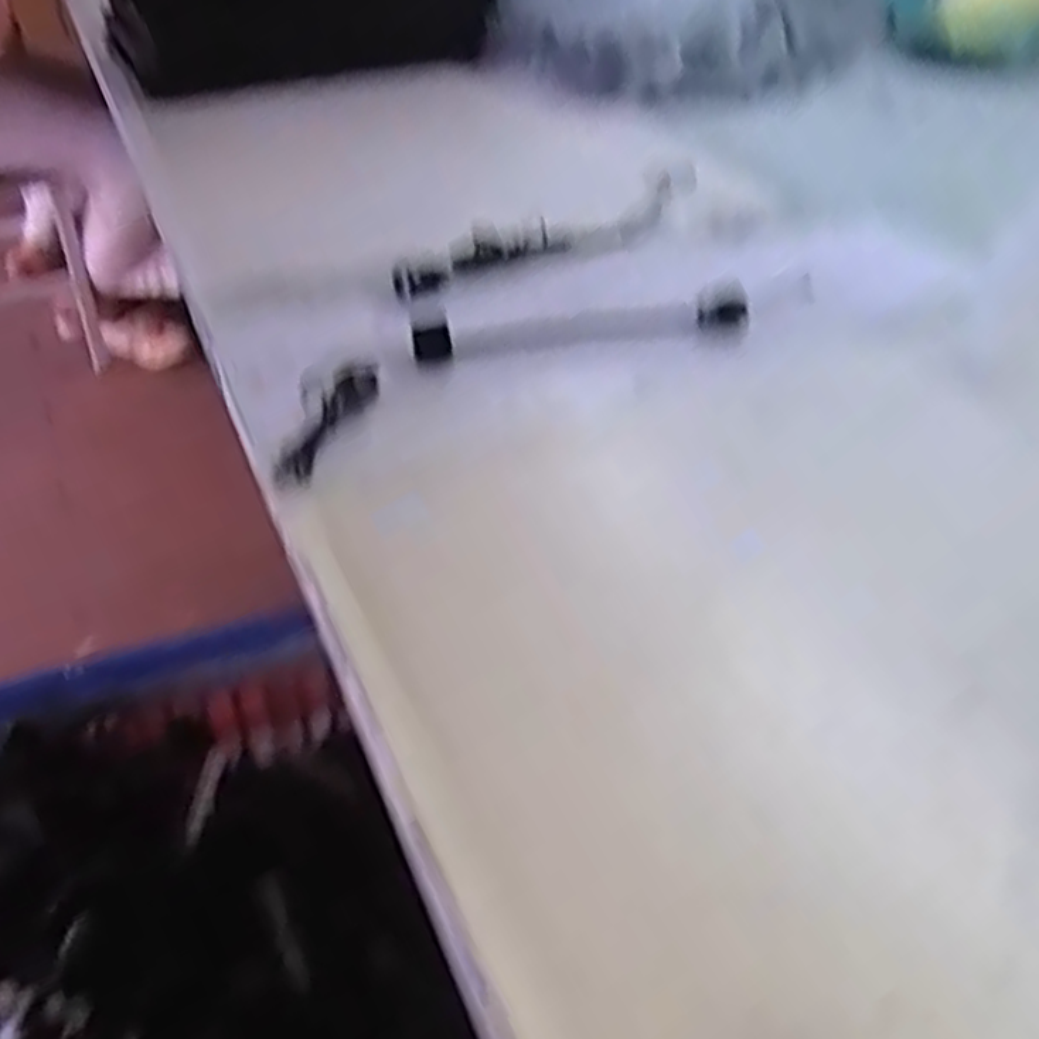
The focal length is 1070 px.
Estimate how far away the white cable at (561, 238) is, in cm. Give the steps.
Edges: (392, 287), (692, 189)
Physical size ≈ 26.4 cm
Size in the image = sqrt((692 - 392)^2 + (287 - 189)^2) = 316 px
Distance = focal length * physical size / size in the image = 1070 * 26.4 / 316 = 89.4 cm
